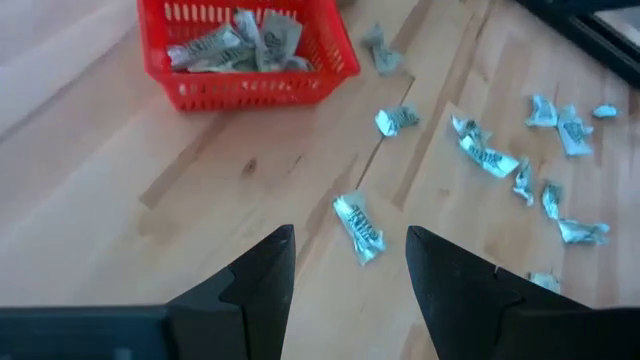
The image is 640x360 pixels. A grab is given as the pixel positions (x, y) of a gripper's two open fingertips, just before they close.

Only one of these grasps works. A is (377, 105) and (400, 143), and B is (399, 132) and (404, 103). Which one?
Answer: A

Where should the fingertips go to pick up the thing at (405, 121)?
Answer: [[388, 101], [409, 139]]

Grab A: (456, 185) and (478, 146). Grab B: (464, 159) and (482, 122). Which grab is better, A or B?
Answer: B

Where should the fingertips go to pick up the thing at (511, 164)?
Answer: [[445, 118], [507, 178]]

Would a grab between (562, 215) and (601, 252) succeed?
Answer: No

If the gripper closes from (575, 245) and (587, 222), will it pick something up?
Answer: No

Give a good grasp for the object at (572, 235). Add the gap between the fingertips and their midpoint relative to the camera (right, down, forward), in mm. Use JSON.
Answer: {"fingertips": [[576, 215], [587, 253]], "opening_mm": 41, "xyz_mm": [276, 54, 342]}

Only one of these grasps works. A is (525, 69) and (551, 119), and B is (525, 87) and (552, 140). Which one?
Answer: B

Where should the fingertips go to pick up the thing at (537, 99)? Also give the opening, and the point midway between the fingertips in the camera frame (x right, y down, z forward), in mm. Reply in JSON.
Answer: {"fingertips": [[537, 89], [544, 141]], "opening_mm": 82, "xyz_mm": [271, -85, 398]}

